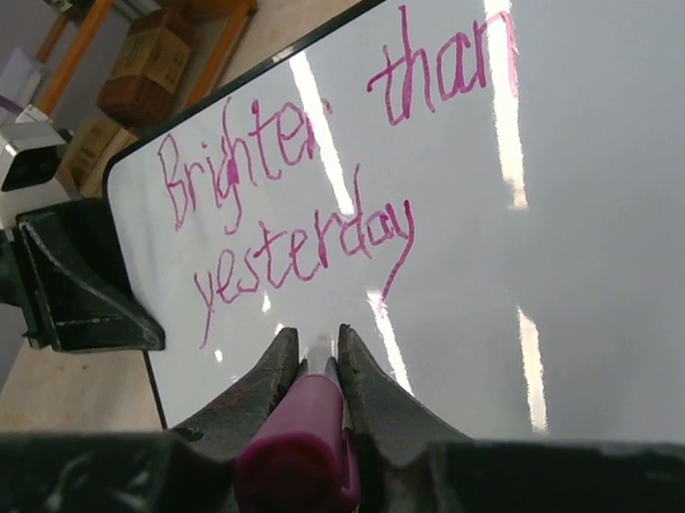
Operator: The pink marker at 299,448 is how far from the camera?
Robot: 6.4 centimetres
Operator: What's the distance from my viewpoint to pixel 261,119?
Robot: 26.3 centimetres
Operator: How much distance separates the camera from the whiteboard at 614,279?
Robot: 18.6 centimetres
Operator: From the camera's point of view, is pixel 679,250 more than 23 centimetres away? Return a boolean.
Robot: false
